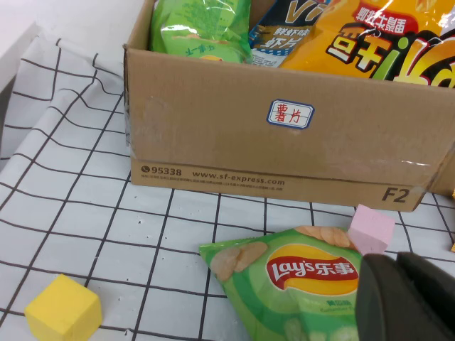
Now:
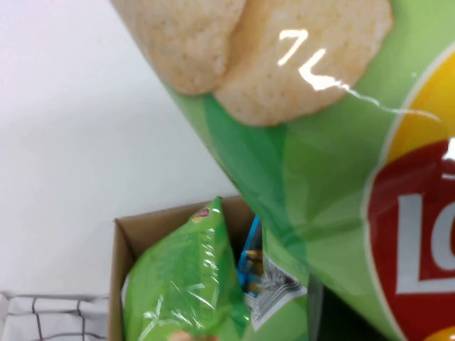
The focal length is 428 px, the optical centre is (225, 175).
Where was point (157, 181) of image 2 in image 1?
out of view
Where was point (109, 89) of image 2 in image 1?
out of view
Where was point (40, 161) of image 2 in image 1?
out of view
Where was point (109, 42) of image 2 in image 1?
out of view
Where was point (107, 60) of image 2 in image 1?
out of view
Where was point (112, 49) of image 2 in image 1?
out of view
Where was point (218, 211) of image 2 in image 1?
out of view
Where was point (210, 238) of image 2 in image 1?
out of view
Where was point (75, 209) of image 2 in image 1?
out of view
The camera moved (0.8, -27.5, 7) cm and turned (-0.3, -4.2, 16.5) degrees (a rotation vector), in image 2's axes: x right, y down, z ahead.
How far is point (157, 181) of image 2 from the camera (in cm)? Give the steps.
Same point in image 1: out of view, so can't triangulate
Depth by eye: about 46.1 cm
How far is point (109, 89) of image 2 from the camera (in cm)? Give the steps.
Same point in image 1: out of view, so can't triangulate
Depth by eye: about 40.3 cm
